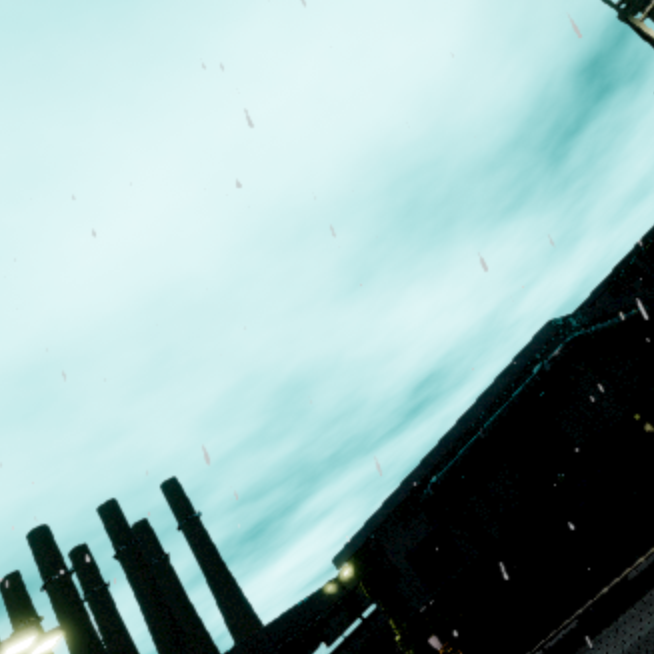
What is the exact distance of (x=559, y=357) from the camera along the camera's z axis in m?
31.6

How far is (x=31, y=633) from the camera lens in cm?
1804

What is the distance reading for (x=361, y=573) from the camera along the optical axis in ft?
144

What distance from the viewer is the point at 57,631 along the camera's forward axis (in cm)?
1920

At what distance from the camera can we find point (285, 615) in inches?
3147

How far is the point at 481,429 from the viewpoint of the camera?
35.4 meters

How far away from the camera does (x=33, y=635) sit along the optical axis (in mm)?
18029
